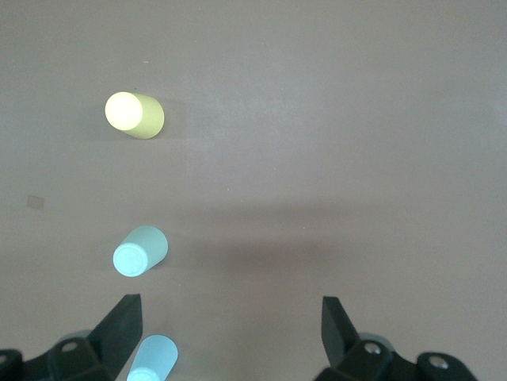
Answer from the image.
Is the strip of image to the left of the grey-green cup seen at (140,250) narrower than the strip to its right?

yes

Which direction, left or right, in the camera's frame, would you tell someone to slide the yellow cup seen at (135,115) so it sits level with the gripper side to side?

right

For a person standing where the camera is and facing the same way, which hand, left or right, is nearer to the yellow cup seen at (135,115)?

left

